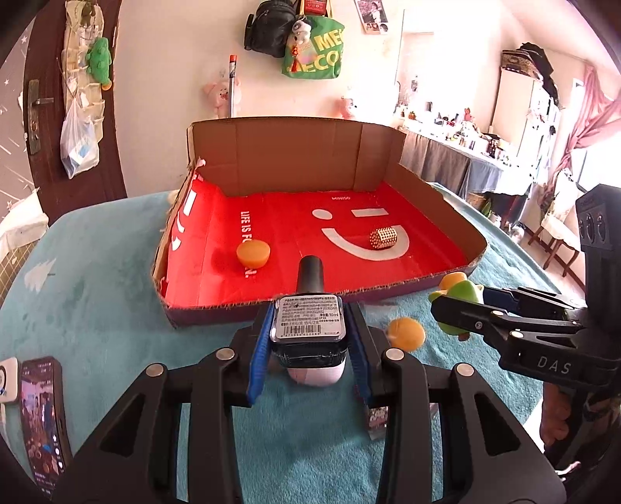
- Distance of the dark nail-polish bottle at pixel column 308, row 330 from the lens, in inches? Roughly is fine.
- Close to 4 in.
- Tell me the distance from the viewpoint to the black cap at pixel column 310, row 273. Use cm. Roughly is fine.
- I'd estimate 14 cm.
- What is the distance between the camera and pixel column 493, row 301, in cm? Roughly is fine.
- 14 cm, roughly.
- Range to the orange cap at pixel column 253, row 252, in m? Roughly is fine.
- 0.26 m, roughly.
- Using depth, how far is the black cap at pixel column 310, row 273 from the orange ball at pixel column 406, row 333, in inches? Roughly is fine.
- It's about 5 in.
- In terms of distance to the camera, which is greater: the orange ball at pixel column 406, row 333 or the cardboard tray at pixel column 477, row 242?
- the cardboard tray
